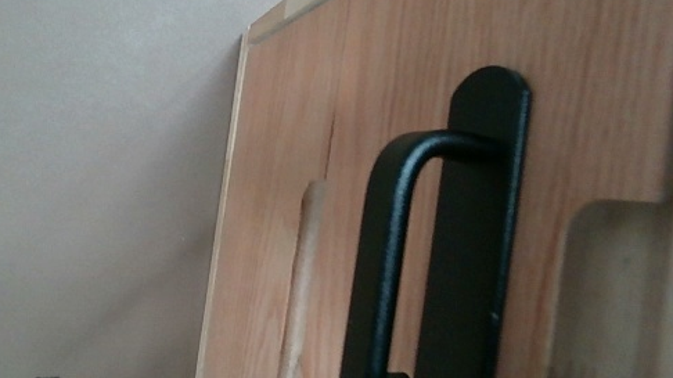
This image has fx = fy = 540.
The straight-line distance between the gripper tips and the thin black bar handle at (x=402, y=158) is 81 mm.
